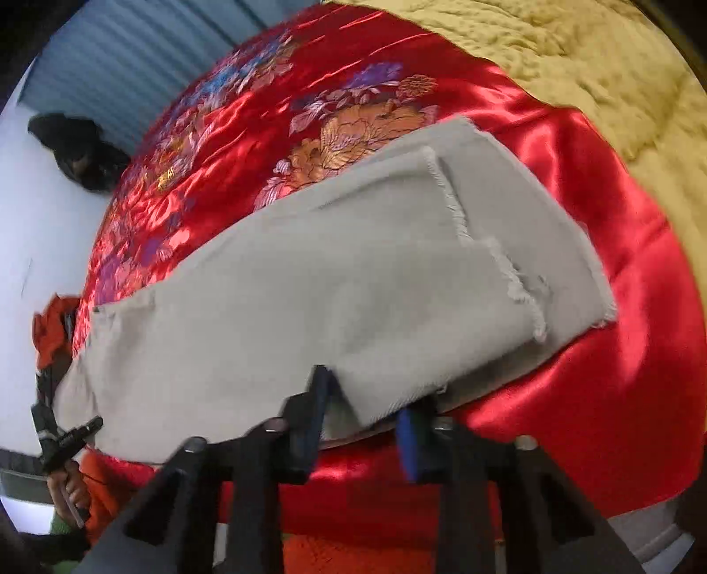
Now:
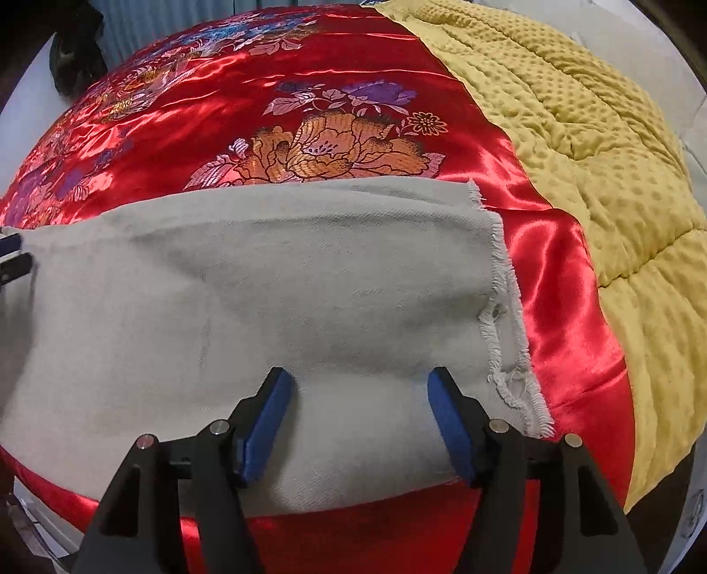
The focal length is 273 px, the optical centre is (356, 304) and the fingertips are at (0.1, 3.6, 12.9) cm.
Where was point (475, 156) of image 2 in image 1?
[466, 93]
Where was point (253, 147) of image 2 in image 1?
[293, 162]
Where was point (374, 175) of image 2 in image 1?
[387, 142]
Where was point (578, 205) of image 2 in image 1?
[577, 95]
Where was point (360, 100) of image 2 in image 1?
[359, 89]
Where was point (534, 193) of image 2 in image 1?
[533, 101]
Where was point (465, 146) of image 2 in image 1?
[456, 89]
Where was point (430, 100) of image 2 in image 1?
[415, 63]
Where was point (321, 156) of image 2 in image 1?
[345, 147]
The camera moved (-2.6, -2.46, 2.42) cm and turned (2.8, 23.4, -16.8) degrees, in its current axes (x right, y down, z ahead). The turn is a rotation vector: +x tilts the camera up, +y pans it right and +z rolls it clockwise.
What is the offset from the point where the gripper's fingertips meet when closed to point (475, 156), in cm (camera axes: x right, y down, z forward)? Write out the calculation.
In image 1: (466, 93)
Lens distortion: too large to triangulate
Estimated depth ≈ 15.9 cm
Right of the camera ≈ 8.4 cm
Down from the camera ≈ -10.5 cm
Offset = (right, down, depth) - fingertips = (8.4, -10.5, 15.9) - (0.1, 3.6, 12.9) = (8.3, -14.1, 3.0) cm
Is that point where the fingertips would close? no
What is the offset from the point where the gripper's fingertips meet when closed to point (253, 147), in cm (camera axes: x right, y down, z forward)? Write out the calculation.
In image 1: (293, 162)
Lens distortion: too large to triangulate
Estimated depth ≈ 16.6 cm
Right of the camera ≈ -7.5 cm
Down from the camera ≈ -11.5 cm
Offset = (right, down, depth) - fingertips = (-7.5, -11.5, 16.6) - (0.1, 3.6, 12.9) = (-7.6, -15.1, 3.7) cm
Is that point where the fingertips would close? no
